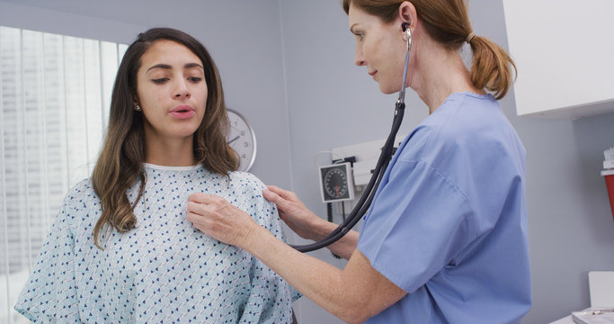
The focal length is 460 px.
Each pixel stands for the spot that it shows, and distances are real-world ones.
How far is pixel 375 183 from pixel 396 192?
0.67ft

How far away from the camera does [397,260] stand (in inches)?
30.5

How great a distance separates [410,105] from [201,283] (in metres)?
1.38

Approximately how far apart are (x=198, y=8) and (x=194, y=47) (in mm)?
1432

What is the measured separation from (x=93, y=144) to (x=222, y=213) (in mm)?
1292

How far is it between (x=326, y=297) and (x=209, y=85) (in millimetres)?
703

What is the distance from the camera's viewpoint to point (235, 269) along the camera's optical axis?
112cm

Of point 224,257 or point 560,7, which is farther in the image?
point 560,7

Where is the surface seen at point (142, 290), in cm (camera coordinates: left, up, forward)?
(37, -29, 103)

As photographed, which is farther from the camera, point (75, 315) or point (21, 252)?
point (21, 252)

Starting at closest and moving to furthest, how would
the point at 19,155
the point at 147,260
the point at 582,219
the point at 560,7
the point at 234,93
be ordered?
1. the point at 147,260
2. the point at 560,7
3. the point at 582,219
4. the point at 19,155
5. the point at 234,93

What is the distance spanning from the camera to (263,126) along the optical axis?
8.96 feet

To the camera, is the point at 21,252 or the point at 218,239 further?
the point at 21,252

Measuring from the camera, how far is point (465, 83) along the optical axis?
0.90 m

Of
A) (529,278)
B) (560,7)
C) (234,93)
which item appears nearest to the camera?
(529,278)

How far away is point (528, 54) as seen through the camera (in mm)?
1402

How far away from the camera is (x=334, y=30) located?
2.52 metres

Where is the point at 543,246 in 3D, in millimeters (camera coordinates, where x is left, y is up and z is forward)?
(-862, -307, 1690)

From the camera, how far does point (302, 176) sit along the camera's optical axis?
2.71 m

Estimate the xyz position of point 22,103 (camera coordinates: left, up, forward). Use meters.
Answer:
(1.16, 0.24, 1.89)

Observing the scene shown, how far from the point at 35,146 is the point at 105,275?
113cm

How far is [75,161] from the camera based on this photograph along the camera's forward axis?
2020 mm

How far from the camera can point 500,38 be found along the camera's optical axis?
1.80 m
